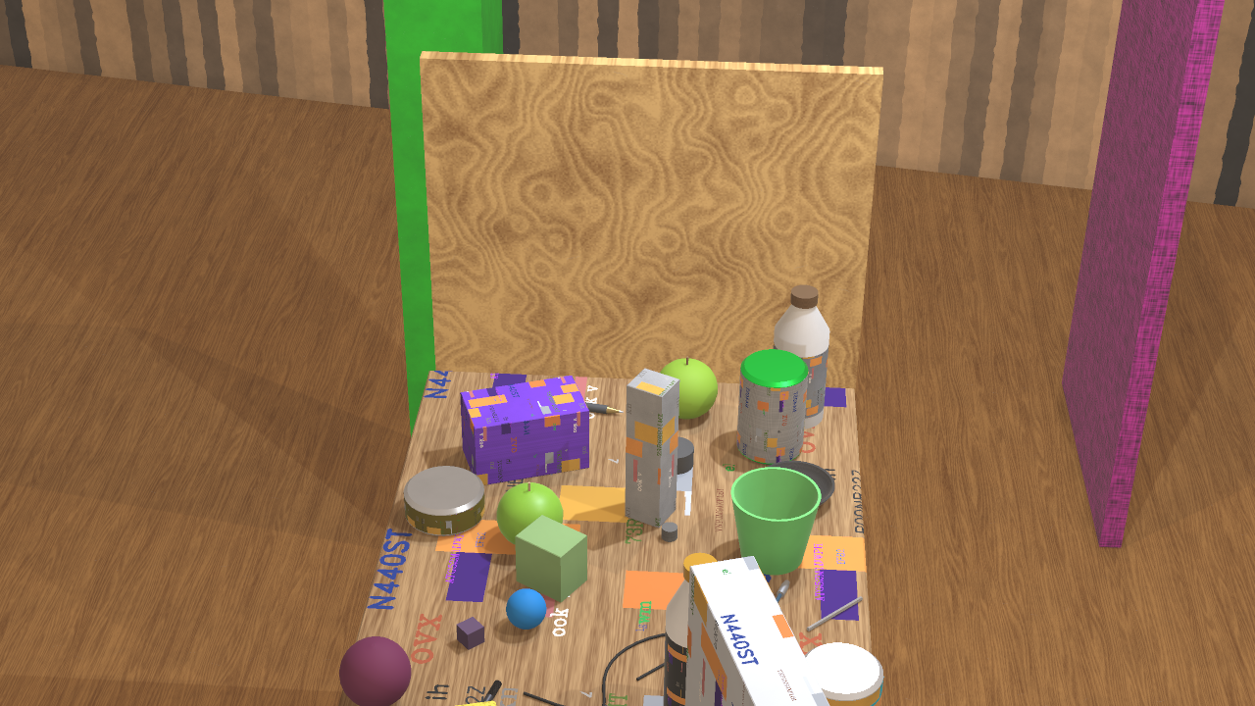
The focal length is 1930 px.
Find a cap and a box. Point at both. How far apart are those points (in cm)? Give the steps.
Cap: at (669, 531), depth ≈ 200.9 cm
Box: at (651, 447), depth ≈ 198.5 cm
Difference in the image plane ≈ 9.1 cm
Depth difference = 200.9 - 198.5 = 2.4 cm
Straight-line distance = √(difference in the image plane² + depth difference²) = √(9.1² + 2.4²) = 9.4 cm
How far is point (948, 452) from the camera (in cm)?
370.3
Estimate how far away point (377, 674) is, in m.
1.762
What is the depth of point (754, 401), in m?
2.091
